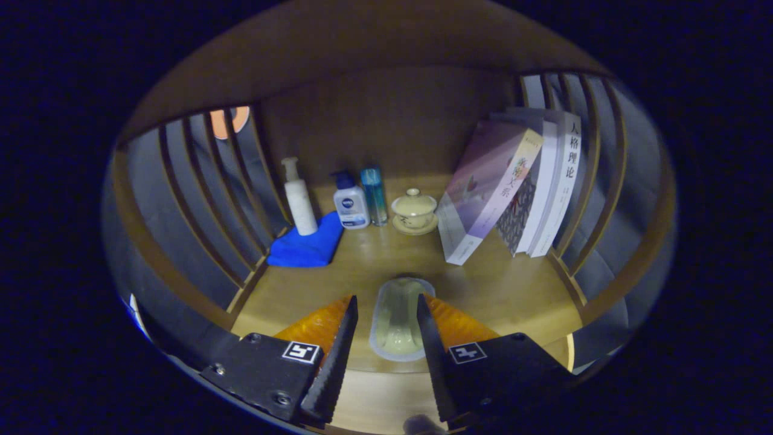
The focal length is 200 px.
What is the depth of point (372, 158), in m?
0.348
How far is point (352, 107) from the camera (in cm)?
28.2
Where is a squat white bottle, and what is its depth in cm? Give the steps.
Pixel: (351, 205)
Edges: (334, 204), (365, 197)
Span in pixels = √((365 - 334)² + (204 - 197)²) = 32 px
True span ≈ 6.2 cm
Depth = focal length × true span / span in pixels = 200 × 6.2 / 32 = 38.8 cm
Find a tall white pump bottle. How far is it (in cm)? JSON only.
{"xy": [299, 197], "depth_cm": 35.5}
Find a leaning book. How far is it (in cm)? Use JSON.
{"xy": [493, 187], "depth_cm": 20.9}
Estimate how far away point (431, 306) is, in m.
0.120
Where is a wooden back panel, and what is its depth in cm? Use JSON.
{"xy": [386, 121], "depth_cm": 30.0}
